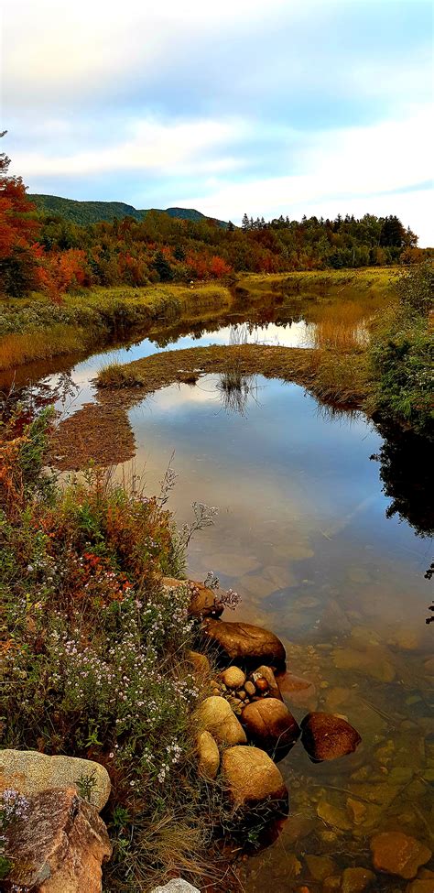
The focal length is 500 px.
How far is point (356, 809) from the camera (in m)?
3.76
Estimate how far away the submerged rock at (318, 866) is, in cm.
343.6
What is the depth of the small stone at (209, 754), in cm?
385.2
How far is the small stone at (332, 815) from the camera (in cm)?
373.8
